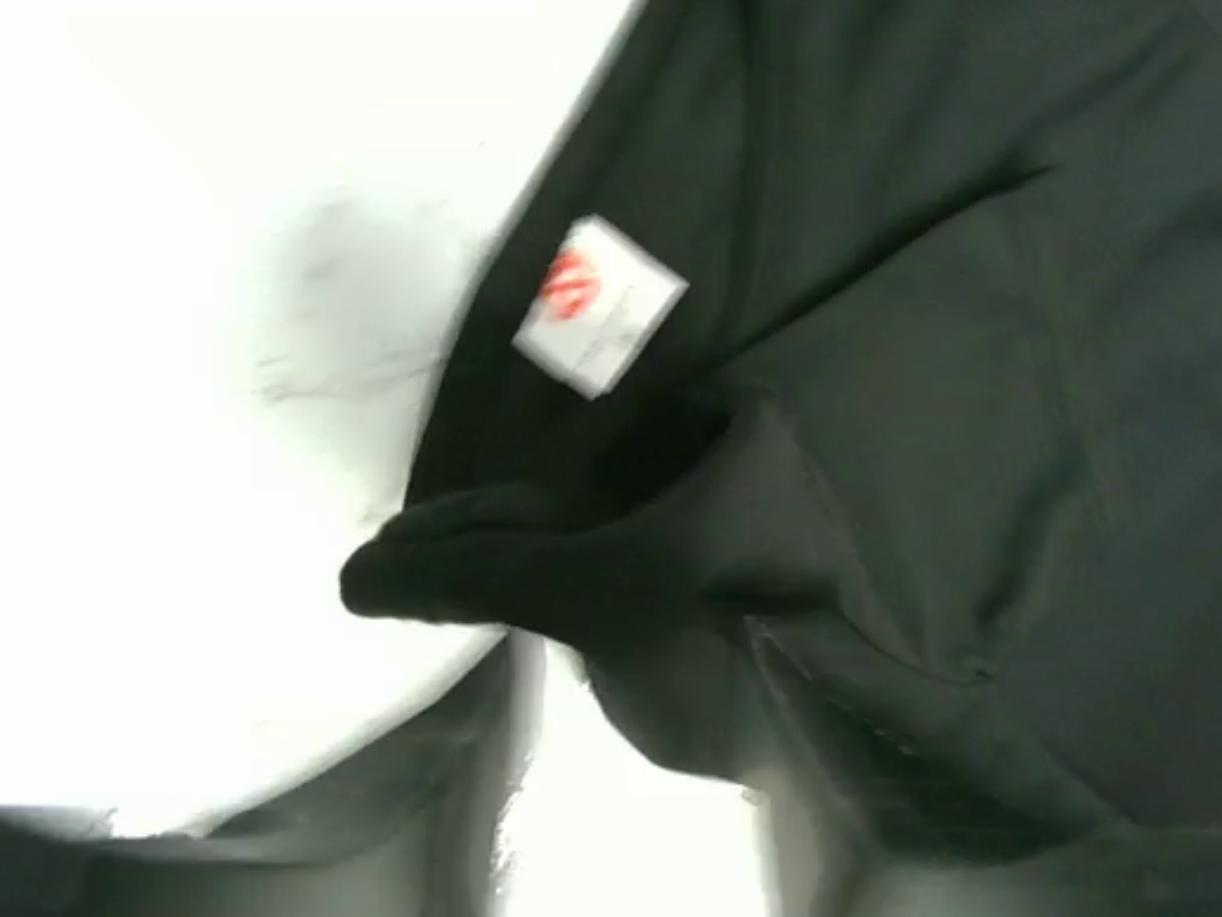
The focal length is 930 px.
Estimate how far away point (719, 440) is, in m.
0.220
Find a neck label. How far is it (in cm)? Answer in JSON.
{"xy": [599, 306], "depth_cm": 20.9}
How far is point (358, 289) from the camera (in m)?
0.182
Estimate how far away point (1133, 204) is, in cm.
29.6
